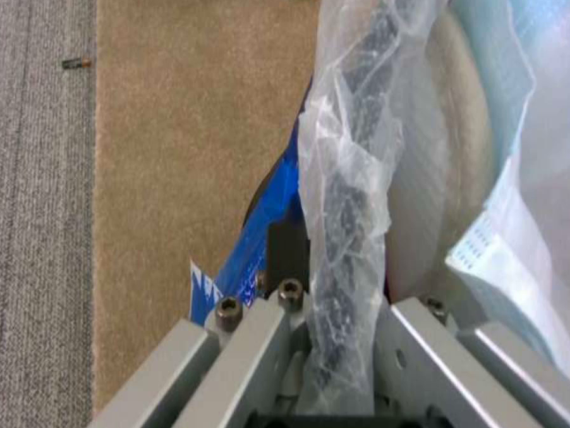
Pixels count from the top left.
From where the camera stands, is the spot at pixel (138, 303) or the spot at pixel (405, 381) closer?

The spot at pixel (405, 381).

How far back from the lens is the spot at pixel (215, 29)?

Roughly 55.9 centimeters.

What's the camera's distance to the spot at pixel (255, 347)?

Roughly 7.8 centimeters.

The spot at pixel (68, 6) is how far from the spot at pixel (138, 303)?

Roughly 42.1 centimeters.

